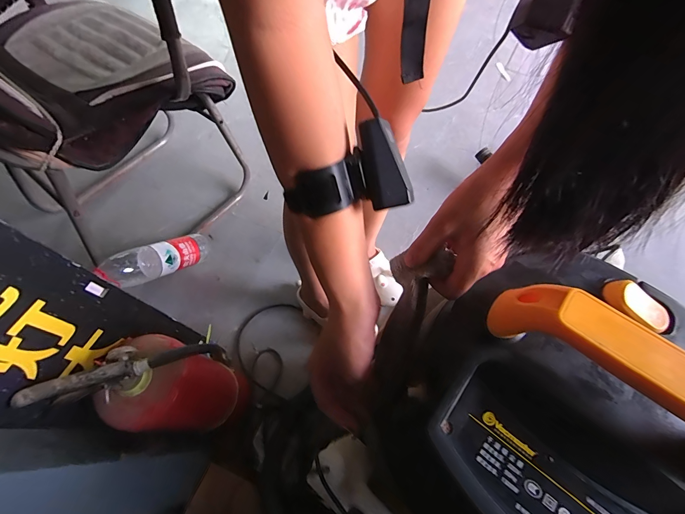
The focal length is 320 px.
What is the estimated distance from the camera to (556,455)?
0.235 metres

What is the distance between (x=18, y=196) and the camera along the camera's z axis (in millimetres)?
878

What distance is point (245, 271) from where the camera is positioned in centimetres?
92.8

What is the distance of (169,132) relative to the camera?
3.729ft

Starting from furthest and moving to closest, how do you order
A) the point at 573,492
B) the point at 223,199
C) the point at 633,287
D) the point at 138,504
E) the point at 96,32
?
the point at 223,199 > the point at 96,32 > the point at 138,504 > the point at 633,287 > the point at 573,492

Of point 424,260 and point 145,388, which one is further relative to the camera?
point 145,388

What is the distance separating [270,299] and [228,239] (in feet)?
0.813

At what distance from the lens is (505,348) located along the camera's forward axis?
259mm

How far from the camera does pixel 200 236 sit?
0.935 metres

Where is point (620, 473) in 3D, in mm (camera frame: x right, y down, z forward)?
(199, 155, 229)

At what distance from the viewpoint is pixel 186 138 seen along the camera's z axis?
45.07 inches

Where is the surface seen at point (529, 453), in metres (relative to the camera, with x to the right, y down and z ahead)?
(0.139, 0.146, 0.238)

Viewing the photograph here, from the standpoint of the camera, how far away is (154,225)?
3.292ft

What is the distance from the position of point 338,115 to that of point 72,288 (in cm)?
37.7

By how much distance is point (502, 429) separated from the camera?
245 millimetres

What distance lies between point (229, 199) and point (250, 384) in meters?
0.579

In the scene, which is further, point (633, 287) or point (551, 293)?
point (633, 287)

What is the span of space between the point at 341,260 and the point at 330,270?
1.3 centimetres

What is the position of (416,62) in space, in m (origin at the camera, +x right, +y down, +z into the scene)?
(0.096, -0.252, 0.415)

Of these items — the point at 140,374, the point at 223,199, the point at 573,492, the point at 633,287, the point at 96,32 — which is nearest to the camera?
the point at 573,492

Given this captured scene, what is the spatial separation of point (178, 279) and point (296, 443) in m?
0.538

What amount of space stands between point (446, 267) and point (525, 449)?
149mm

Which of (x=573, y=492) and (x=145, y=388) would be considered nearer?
(x=573, y=492)
